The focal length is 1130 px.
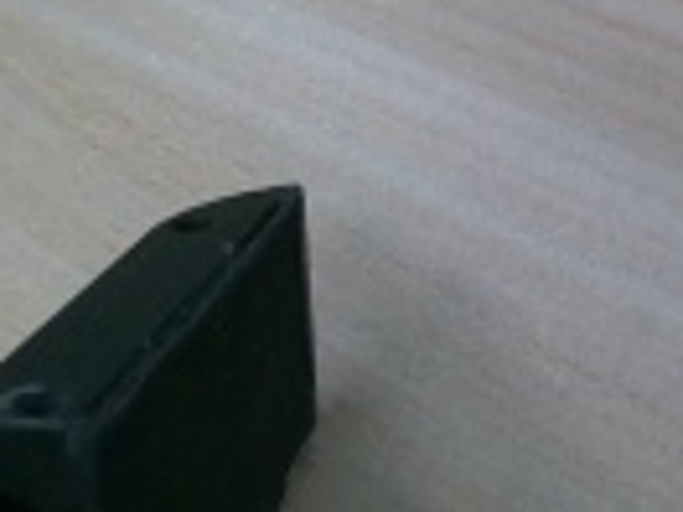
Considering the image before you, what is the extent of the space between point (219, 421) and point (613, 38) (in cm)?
6.5

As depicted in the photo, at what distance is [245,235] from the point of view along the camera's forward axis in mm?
82

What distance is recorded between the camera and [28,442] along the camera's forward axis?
0.208ft

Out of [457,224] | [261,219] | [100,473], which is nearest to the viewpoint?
[100,473]

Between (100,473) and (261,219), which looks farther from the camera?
(261,219)

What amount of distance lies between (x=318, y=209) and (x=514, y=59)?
0.026 m

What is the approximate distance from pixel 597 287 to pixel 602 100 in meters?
0.021

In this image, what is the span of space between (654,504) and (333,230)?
42 millimetres

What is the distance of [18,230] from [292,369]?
4.7 cm

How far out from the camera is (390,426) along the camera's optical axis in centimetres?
10.7

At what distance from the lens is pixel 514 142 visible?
11.6 cm

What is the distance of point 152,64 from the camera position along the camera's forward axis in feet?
0.426

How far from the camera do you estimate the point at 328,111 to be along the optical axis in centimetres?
12.3

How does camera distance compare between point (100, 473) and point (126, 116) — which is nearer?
point (100, 473)

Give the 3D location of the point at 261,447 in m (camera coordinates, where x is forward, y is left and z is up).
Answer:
(0.084, 0.005, -0.013)

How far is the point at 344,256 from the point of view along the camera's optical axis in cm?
11.5

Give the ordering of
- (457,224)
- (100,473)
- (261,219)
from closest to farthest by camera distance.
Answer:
(100,473), (261,219), (457,224)

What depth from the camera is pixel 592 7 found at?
0.400 ft

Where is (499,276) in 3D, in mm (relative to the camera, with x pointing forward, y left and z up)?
(110, -16, -2)

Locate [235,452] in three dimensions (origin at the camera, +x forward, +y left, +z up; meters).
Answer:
(0.079, 0.006, -0.013)

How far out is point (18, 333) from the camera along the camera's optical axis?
11.9cm
